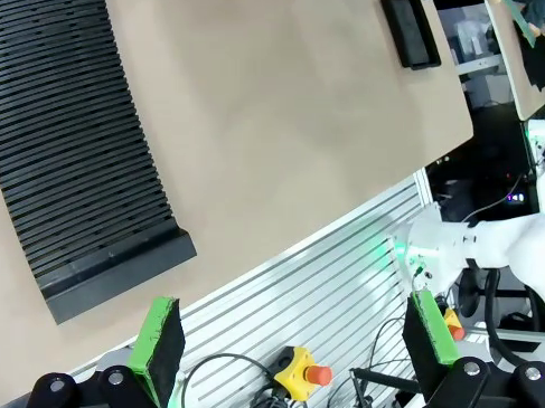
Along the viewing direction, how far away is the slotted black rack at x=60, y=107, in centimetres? roughly 39.9 cm
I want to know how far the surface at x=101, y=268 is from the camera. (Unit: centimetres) roughly 40.7 cm
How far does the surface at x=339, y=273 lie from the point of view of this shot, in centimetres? roughly 86.6 cm
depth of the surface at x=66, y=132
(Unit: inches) roughly 15.9 in
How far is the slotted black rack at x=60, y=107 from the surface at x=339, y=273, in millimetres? roughly 654 mm
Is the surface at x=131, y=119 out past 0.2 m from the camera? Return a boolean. true
